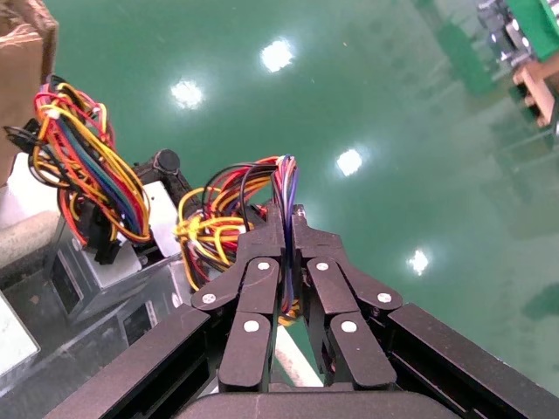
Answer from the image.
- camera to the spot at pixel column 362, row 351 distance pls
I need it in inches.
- 3.2 in.
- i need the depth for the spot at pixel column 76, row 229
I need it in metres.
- 0.251 m.
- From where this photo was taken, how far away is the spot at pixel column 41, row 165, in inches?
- 9.0 in.
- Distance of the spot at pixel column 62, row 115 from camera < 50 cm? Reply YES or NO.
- YES.
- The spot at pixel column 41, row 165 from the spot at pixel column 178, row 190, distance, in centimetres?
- 19.4 cm.
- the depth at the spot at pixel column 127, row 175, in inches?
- 9.4 in.
